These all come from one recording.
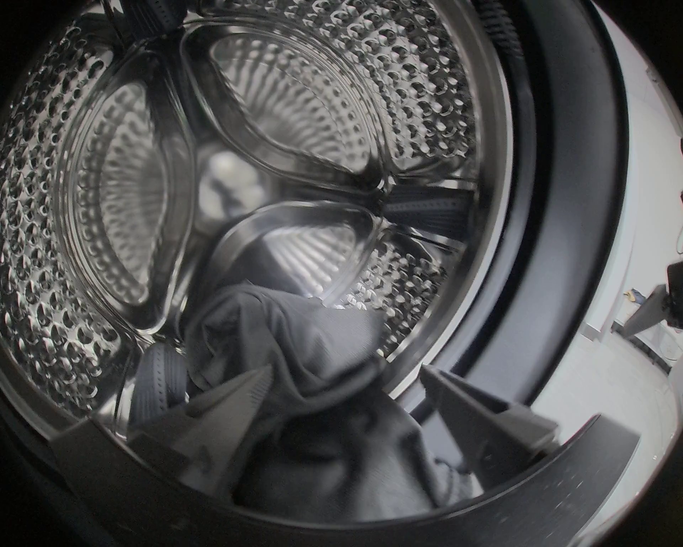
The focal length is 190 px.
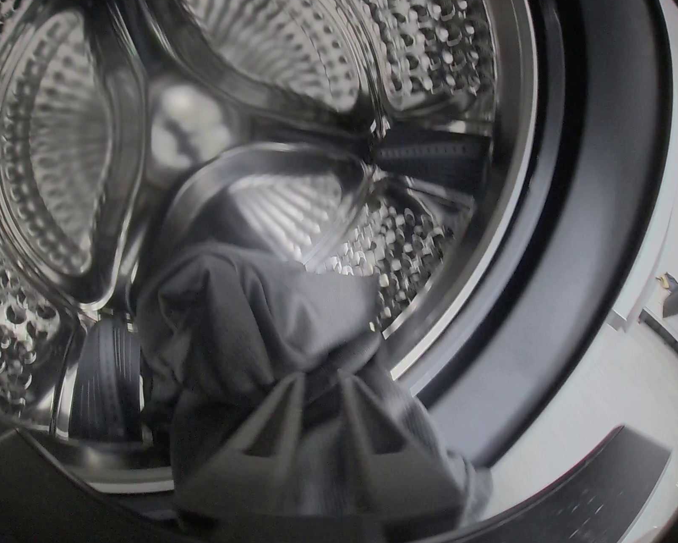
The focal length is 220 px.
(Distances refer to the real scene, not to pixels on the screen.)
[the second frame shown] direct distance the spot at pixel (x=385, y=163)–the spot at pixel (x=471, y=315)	9 in
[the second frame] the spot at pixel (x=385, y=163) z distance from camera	10 in
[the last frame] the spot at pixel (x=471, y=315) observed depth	5 in
